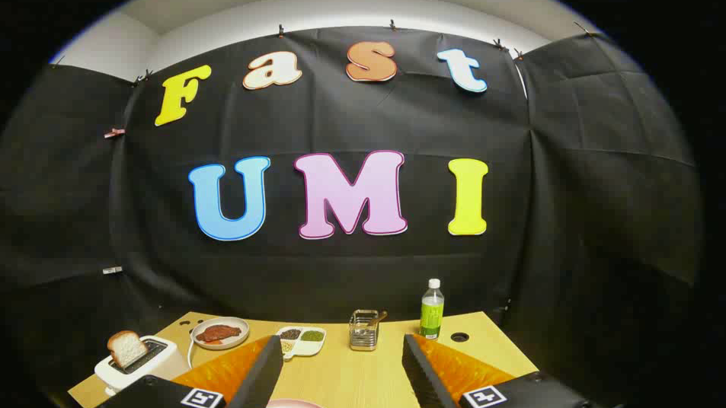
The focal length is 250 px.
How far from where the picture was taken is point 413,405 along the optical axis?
0.324 metres

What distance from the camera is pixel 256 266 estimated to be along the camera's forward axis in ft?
2.580

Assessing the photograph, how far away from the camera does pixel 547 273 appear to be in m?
0.788

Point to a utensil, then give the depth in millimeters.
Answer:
(365, 329), 579 millimeters

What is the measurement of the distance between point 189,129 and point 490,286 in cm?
140.2

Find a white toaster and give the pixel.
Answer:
(139, 365)

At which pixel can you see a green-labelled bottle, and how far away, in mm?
[432,309], 586 mm

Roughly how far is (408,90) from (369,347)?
990 millimetres

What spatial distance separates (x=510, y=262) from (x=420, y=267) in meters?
0.413

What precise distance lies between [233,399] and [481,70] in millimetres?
1290

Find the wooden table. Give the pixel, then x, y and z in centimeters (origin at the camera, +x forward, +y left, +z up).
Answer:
(371, 387), at (39.6, -2.6, -44.7)

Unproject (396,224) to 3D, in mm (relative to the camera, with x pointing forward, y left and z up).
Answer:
(826, -112, -75)

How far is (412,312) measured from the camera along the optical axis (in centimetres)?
82.5

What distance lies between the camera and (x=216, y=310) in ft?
2.520

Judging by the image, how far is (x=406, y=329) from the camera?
2.189 ft

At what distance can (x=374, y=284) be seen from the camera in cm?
81.6

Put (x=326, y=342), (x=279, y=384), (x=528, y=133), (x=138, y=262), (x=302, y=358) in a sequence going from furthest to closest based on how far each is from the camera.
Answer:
(x=528, y=133), (x=138, y=262), (x=326, y=342), (x=302, y=358), (x=279, y=384)

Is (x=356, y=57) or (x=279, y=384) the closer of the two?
(x=279, y=384)

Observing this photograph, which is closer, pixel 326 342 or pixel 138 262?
pixel 326 342

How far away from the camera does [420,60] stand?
85.6 centimetres

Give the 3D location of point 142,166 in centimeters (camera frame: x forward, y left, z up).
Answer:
(75.3, 93.0, 23.7)
